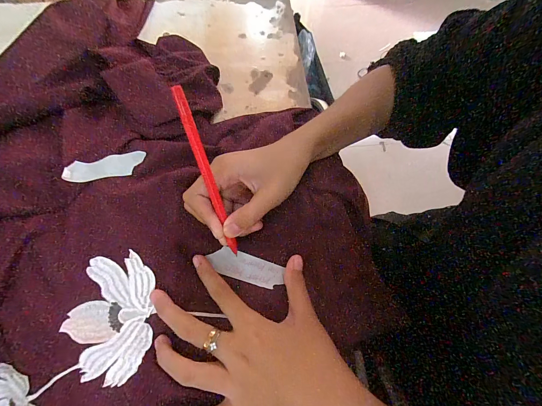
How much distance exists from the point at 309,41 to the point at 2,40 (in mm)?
444

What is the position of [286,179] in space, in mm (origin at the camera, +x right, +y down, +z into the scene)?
(14, -21, 244)

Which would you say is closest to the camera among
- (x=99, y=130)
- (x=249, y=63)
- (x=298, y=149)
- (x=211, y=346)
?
(x=211, y=346)

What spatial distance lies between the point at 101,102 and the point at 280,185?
0.22 m

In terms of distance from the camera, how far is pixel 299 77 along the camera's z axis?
0.38 m

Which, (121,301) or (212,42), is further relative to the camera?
(212,42)

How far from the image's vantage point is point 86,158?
27.2 centimetres

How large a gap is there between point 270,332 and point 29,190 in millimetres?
241

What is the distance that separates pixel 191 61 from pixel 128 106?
0.297 ft

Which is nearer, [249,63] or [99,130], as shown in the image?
[99,130]

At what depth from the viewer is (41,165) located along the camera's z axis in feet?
0.86

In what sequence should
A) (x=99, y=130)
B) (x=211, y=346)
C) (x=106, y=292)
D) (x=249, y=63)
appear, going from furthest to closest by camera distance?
(x=249, y=63) → (x=99, y=130) → (x=106, y=292) → (x=211, y=346)

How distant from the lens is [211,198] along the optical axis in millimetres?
223

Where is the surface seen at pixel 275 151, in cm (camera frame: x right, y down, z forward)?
(0.4, -4.7, 25.8)

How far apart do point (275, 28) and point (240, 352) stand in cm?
43.8

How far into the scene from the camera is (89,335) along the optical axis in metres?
0.20

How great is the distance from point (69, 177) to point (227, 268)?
0.16m

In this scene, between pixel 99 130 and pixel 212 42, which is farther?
pixel 212 42

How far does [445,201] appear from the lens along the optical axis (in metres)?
0.61

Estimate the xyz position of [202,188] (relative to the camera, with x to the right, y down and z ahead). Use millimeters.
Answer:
(-53, -11, 221)

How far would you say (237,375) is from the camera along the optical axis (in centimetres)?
19.1

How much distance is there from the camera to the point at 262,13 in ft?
1.45

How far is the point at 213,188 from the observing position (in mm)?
221
